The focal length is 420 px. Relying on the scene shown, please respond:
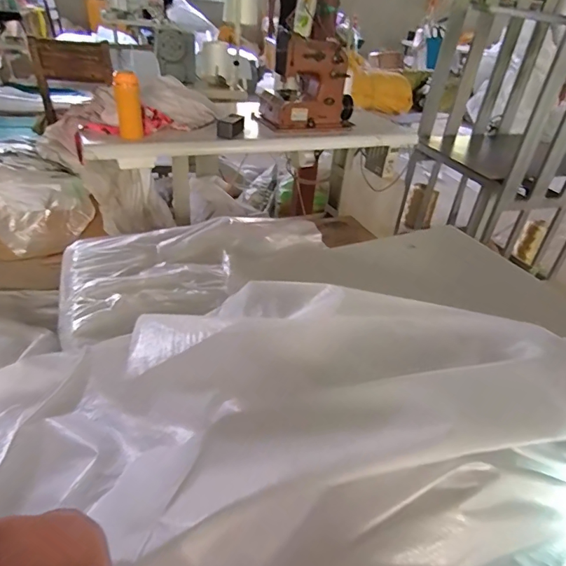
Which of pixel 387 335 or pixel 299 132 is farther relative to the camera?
pixel 299 132

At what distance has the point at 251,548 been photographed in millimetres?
355

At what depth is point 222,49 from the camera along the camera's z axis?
1952mm

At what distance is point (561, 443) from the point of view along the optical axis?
429 mm

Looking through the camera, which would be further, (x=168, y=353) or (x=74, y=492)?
(x=74, y=492)

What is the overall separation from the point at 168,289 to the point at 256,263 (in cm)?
28.0

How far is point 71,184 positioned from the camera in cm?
163.7

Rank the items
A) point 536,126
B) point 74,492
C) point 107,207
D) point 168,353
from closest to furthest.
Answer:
point 168,353 → point 74,492 → point 536,126 → point 107,207

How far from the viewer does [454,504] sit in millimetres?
359

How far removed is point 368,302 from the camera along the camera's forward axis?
0.56 metres

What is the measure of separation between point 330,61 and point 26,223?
4.081ft

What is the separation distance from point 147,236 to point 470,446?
106.9cm

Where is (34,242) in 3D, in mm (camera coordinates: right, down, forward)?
(-966, -159, 1644)

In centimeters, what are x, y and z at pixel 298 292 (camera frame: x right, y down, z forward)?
(2.1, 1.3, 58.3)

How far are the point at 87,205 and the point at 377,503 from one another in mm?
1613

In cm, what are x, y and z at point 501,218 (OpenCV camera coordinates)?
(80.1, -23.5, 154.8)

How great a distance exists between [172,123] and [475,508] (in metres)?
1.23

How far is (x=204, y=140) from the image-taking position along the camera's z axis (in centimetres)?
128.4

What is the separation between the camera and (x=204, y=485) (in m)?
0.39

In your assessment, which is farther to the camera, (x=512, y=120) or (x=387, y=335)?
(x=512, y=120)

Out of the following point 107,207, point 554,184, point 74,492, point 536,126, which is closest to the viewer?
point 74,492

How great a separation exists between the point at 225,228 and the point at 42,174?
799 mm

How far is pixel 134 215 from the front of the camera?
167.1cm
